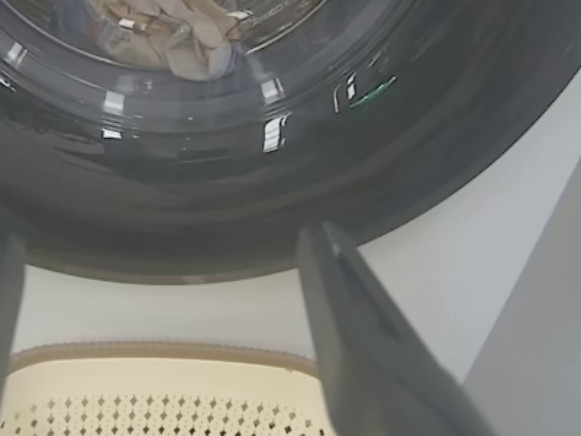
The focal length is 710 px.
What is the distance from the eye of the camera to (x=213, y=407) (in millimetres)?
575

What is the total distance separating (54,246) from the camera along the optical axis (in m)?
0.45

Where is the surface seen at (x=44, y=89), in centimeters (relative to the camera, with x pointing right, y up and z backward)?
(-15.7, 8.3, -43.4)

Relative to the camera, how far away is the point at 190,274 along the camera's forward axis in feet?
1.56

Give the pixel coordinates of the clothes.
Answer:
(161, 28)

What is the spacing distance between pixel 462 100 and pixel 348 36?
0.08m

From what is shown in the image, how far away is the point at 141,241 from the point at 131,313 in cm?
11.2

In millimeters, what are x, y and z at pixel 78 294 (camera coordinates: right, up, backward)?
(-161, -60, -529)

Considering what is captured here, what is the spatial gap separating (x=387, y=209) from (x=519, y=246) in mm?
134

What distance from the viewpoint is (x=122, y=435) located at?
0.57 metres

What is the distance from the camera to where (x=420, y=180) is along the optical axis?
1.489ft

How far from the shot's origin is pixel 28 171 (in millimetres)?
432

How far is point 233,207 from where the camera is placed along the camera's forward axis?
45.3 centimetres

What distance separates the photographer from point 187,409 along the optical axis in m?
0.58

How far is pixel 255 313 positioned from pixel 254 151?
6.10 inches
